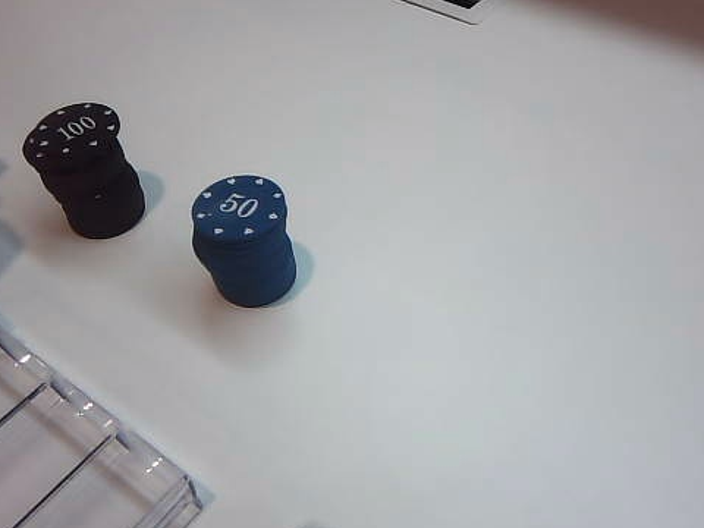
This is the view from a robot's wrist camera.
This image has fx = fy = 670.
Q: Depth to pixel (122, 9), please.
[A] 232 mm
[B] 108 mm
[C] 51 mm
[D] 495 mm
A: [D] 495 mm
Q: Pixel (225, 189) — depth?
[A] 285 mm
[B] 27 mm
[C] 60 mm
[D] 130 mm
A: [A] 285 mm
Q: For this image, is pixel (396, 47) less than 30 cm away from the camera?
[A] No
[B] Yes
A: [A] No
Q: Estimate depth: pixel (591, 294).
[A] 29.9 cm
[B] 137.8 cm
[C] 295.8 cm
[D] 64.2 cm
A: [A] 29.9 cm
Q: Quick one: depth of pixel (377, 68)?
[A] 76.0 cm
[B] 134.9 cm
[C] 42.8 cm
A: [C] 42.8 cm
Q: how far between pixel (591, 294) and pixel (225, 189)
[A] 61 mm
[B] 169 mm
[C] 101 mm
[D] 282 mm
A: [B] 169 mm
